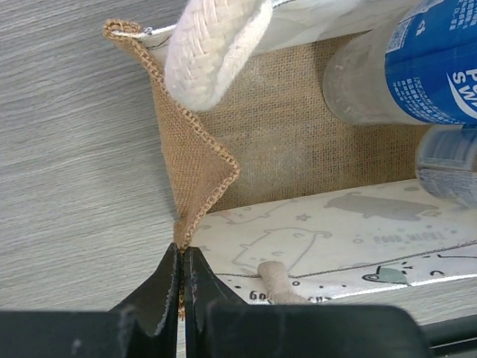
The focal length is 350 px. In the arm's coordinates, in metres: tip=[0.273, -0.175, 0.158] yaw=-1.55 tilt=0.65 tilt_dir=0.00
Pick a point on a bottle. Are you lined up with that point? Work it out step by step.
Bottle: pixel (410, 72)
Spot straight below the gripper: (183, 191)
Gap right in the picture ≈ 0.101 m
Gap up in the picture ≈ 0.076 m
Picture right, in the arm's axes = (cos(yaw), sin(yaw)) = (cos(-1.55), sin(-1.55)) = (0.021, -1.000)
Picture up, in the arm's axes = (-sin(yaw), cos(yaw)) = (1.000, 0.021)
Move = gap right × picture right + gap up × picture up = 0.101 × (0.021, -1.000) + 0.076 × (1.000, 0.021) = (0.078, -0.099) m
Goal = tip + move = (0.273, -0.175) + (0.078, -0.099) = (0.351, -0.274) m
Distance to move = √(0.078² + (-0.099)²) = 0.126 m
Lined up (within 0.02 m)? 0.126 ≥ 0.02, so no
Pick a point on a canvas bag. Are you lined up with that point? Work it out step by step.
Canvas bag: pixel (268, 121)
Spot straight below the gripper: (183, 191)
Gap right in the picture ≈ 0.065 m
Gap up in the picture ≈ 0.056 m
Picture right, in the arm's axes = (cos(yaw), sin(yaw)) = (cos(-1.55), sin(-1.55)) = (0.021, -1.000)
Picture up, in the arm's axes = (-sin(yaw), cos(yaw)) = (1.000, 0.021)
Move = gap right × picture right + gap up × picture up = 0.065 × (0.021, -1.000) + 0.056 × (1.000, 0.021) = (0.057, -0.064) m
Goal = tip + move = (0.273, -0.175) + (0.057, -0.064) = (0.330, -0.239) m
Distance to move = √(0.057² + (-0.064)²) = 0.086 m
Lined up (within 0.02 m)? 0.086 ≥ 0.02, so no
